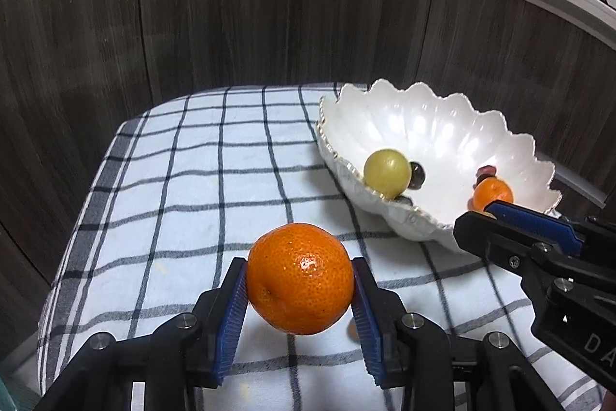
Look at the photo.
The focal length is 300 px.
### What's the range from the camera to the checked cloth? Roughly is fine.
I'd estimate 12 in.

### If you stretched a string from the tangerine at (300, 270) straight to the checked cloth at (206, 171), how long would it be? Roughly is fine.
I get 10 in.

### Is the tangerine at (300, 270) more than 0.9 in in width? True or false?
true

### What is the distance between the camera and the tangerine at (300, 270)? Roughly is fine.
Somewhere near 4 in.

### what depth is the white scalloped dish at
Roughly is fine.
It's 15 in away.

